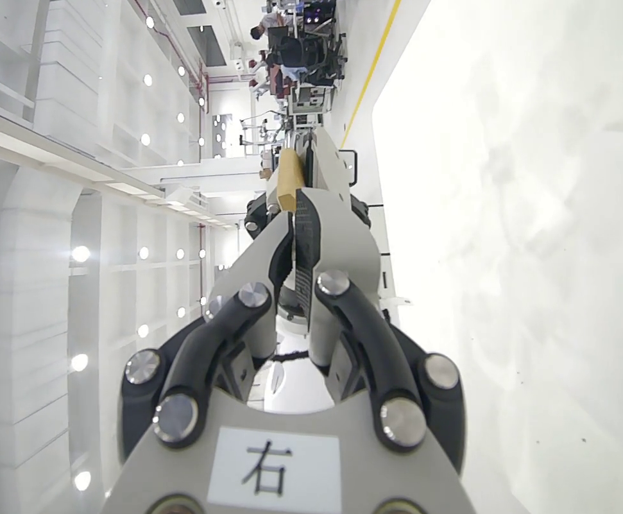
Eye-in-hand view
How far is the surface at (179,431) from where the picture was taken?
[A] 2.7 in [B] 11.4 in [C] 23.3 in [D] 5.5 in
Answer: A
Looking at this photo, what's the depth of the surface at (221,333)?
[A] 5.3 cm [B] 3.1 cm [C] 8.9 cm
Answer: C
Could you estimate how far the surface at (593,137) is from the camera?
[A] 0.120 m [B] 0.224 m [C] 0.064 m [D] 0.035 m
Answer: B
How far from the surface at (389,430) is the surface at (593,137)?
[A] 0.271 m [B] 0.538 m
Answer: A
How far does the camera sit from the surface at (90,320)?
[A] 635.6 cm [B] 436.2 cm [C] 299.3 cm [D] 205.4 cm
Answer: B
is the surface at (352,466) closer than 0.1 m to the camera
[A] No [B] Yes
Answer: B
